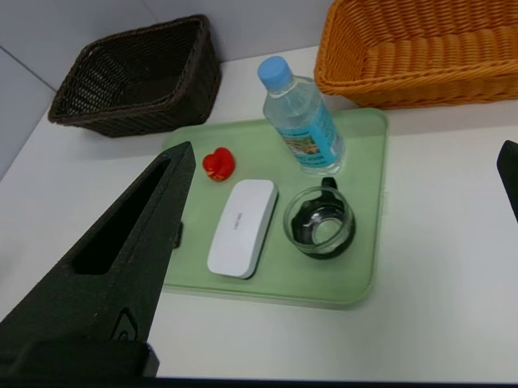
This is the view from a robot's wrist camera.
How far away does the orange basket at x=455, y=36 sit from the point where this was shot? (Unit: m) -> The camera sees the orange basket at x=455, y=36 at a depth of 0.559 metres.
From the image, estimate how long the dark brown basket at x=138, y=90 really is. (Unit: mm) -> Judging from the image, the dark brown basket at x=138, y=90 is about 298 millimetres long.
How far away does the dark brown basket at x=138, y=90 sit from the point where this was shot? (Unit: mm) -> The range from the camera to the dark brown basket at x=138, y=90 is 777 millimetres.
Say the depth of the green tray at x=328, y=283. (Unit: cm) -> Along the camera's viewing axis, the green tray at x=328, y=283 is 43.6 centimetres out.
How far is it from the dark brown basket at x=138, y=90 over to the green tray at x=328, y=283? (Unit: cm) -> The estimated distance from the green tray at x=328, y=283 to the dark brown basket at x=138, y=90 is 57.1 centimetres.
